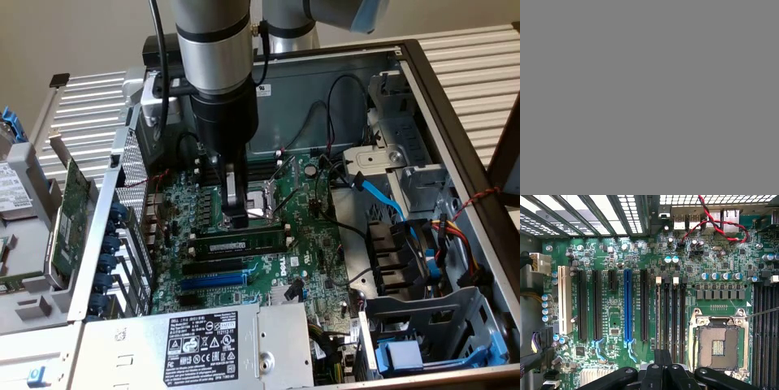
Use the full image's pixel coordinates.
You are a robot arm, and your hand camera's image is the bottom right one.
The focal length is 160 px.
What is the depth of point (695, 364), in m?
0.206
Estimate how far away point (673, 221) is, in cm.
19.2
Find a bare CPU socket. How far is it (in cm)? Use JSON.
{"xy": [719, 345], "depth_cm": 20.5}
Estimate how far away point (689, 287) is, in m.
0.205
